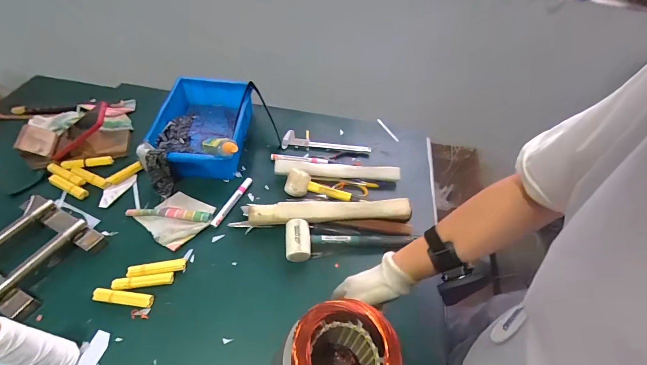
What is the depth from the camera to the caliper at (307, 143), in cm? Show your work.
Edges: (281, 142), (370, 147)
True size parallel to the image plane: about 23.6 cm
Size in the image = sqrt((370 - 281)^2 + (147 - 142)^2) = 89 px
Focal length: about 320 px
Distance = focal length * true size / size in the image = 320 * 23.6 / 89 = 84.9 cm
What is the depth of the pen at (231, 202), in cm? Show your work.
Edges: (250, 178), (212, 226)
True size parallel to the image plane: about 13.5 cm
Size in the image = sqrt((250 - 212)^2 + (226 - 178)^2) = 61 px
Distance = focal length * true size / size in the image = 320 * 13.5 / 61 = 70.8 cm
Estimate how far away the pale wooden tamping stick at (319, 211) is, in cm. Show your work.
Edges: (247, 215), (412, 209)
True size parallel to the image plane: about 34.4 cm
Size in the image = sqrt((412 - 247)^2 + (215 - 209)^2) = 165 px
Distance = focal length * true size / size in the image = 320 * 34.4 / 165 = 66.7 cm
